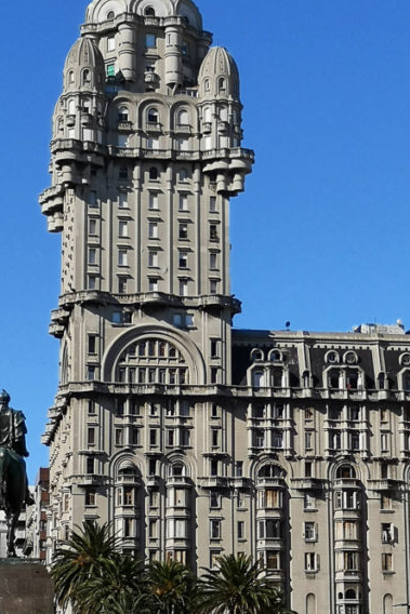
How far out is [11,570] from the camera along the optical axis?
49.2m

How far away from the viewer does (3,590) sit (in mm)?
48928

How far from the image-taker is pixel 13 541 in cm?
5275

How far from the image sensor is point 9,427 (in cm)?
5238

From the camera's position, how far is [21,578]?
49109 mm

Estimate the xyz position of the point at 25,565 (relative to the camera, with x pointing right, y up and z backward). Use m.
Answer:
(-5.51, -7.95, -49.46)

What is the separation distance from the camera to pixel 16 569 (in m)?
49.3

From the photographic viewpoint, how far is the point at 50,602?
49272mm

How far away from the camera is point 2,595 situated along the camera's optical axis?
160ft

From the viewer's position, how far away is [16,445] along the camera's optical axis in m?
52.0
